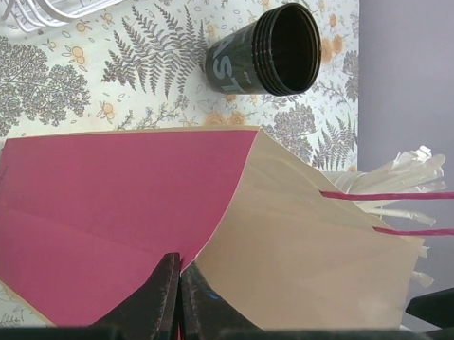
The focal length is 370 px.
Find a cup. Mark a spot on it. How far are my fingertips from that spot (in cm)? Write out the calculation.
Where the fingertips would meet: pixel (179, 264), depth ≈ 14.9 cm
Cup: pixel (248, 60), depth ≈ 38.4 cm
Forward = object depth − fingertip depth = 38.4 − 14.9 = 23.5 cm
Right of the fingertips ≈ 6.9 cm
Down from the fingertips ≈ -18.3 cm
Distance = √(forward² + right² + down²) = √(23.5² + 6.9² + (-18.3)²) = 30.6 cm
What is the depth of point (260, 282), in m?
0.221
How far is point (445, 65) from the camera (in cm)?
61.3
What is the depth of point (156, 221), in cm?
15.5
